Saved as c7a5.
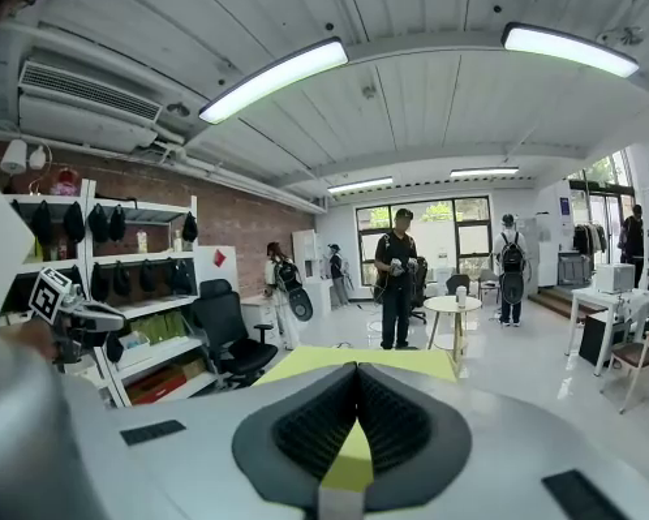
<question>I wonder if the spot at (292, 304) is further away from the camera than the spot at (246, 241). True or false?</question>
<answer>false</answer>
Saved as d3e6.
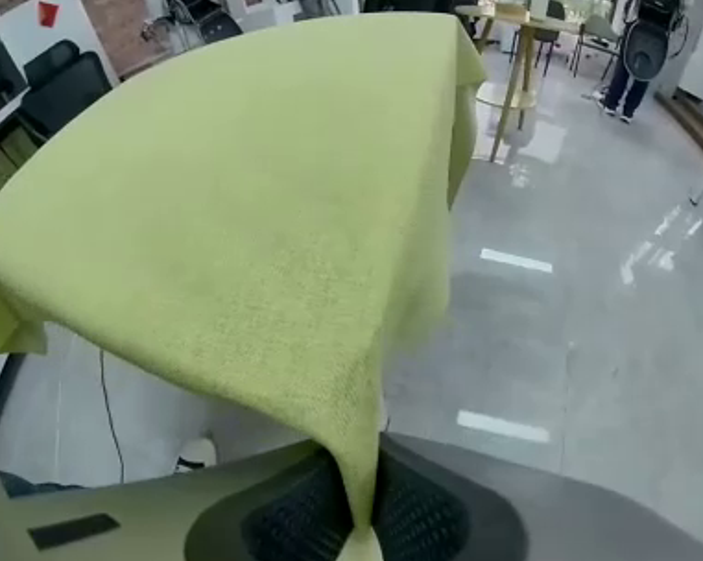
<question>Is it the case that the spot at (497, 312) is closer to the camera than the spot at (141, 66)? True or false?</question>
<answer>true</answer>
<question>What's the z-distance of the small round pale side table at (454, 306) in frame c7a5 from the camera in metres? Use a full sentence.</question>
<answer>The camera depth at the small round pale side table at (454, 306) in frame c7a5 is 2.11 m.</answer>
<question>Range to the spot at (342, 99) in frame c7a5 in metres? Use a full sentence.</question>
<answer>By my estimate, the spot at (342, 99) in frame c7a5 is 2.39 m from the camera.</answer>
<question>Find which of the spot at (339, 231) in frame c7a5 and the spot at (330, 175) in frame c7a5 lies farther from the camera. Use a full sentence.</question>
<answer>As for the spot at (339, 231) in frame c7a5 and the spot at (330, 175) in frame c7a5, the farther away is the spot at (339, 231) in frame c7a5.</answer>
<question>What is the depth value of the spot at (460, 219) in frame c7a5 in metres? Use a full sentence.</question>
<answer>The camera is separated from the spot at (460, 219) in frame c7a5 by 5.92 m.</answer>
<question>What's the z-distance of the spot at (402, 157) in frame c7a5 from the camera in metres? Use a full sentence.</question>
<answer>The camera depth at the spot at (402, 157) in frame c7a5 is 3.82 m.</answer>
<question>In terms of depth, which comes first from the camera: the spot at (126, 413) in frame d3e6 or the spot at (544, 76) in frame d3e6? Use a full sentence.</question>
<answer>The nearer to the camera, of the spot at (126, 413) in frame d3e6 and the spot at (544, 76) in frame d3e6, is the spot at (126, 413) in frame d3e6.</answer>
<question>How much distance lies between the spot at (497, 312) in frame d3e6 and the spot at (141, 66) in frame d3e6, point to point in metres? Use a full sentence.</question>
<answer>From the spot at (497, 312) in frame d3e6 to the spot at (141, 66) in frame d3e6 it is 3.90 m.</answer>
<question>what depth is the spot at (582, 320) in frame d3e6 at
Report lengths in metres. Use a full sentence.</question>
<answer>The spot at (582, 320) in frame d3e6 sits 1.18 m from the camera.</answer>
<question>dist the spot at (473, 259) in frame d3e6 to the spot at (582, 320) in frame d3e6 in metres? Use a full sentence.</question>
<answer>The spot at (473, 259) in frame d3e6 and the spot at (582, 320) in frame d3e6 are 0.65 m apart.</answer>
